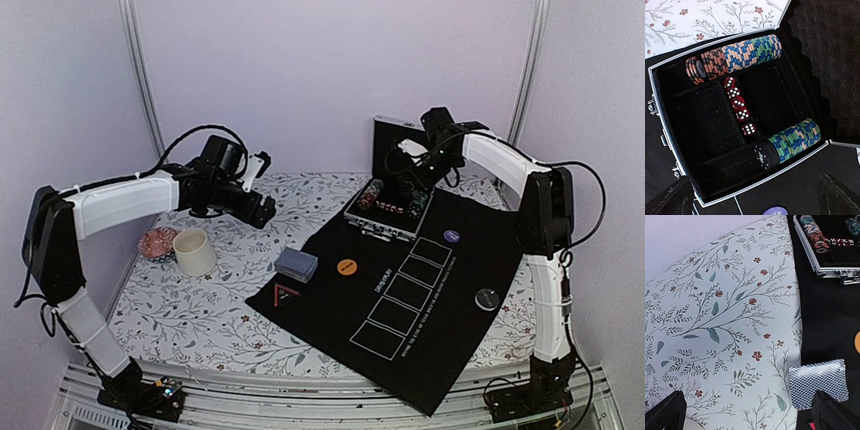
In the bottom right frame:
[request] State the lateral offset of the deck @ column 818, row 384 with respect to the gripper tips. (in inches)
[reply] The left-right offset of the deck @ column 818, row 384 with respect to the end effector is 4.2 in right.
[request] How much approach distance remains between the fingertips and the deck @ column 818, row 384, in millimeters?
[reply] The fingertips would draw even with the deck @ column 818, row 384 after a forward move of 87 mm.
